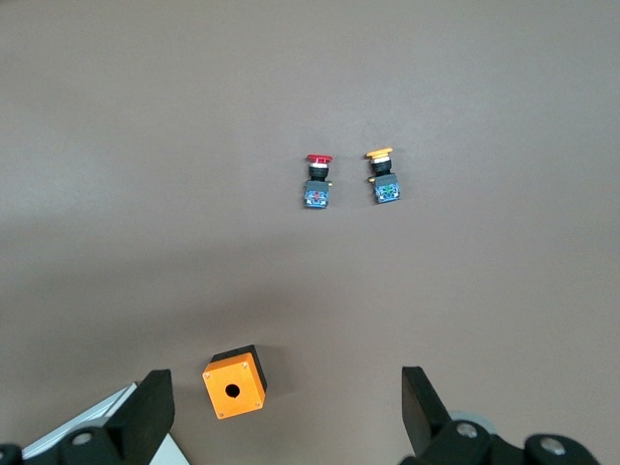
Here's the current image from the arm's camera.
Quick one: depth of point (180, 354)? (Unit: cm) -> 63.6 cm
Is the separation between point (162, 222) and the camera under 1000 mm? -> yes
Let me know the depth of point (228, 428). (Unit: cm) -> 65.2 cm
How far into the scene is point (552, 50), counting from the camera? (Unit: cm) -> 56.6 cm
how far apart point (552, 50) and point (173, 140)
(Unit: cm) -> 58.1 cm
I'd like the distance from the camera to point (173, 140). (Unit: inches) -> 23.4 in
